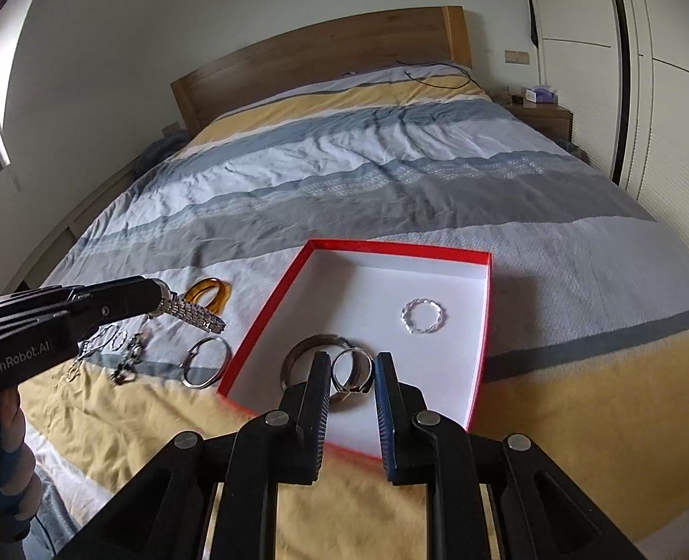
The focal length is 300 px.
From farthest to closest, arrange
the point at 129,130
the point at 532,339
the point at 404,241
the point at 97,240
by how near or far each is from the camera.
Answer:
the point at 129,130, the point at 97,240, the point at 404,241, the point at 532,339

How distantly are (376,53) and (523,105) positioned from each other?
0.851m

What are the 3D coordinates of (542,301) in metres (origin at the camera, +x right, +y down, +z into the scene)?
(0.193, 0.020, 0.246)

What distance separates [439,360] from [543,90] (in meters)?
1.780

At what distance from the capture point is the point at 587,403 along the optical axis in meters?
0.163

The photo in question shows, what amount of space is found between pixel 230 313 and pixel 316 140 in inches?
25.99

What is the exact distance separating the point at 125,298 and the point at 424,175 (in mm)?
478

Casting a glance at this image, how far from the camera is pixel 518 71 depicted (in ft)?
4.166

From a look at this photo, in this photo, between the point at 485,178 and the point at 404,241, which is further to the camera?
the point at 485,178

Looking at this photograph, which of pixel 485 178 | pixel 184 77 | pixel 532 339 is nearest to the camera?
pixel 532 339

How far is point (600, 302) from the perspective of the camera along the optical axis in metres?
0.220

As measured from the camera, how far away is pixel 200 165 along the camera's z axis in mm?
1037

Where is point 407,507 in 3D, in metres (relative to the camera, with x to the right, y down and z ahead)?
(0.042, 0.157, 0.159)

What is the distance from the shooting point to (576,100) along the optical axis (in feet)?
3.242

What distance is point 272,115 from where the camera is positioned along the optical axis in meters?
1.235

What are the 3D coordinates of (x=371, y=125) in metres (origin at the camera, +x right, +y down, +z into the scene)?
(0.081, -0.476, 0.837)

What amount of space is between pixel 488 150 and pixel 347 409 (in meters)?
0.575

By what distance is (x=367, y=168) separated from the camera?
1.830 feet

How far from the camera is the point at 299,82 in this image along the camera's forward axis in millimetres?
1463

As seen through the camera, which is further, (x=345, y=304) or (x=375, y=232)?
(x=375, y=232)

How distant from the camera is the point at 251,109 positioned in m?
1.306

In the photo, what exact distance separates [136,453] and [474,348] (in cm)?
36.1

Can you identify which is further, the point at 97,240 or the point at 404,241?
the point at 97,240
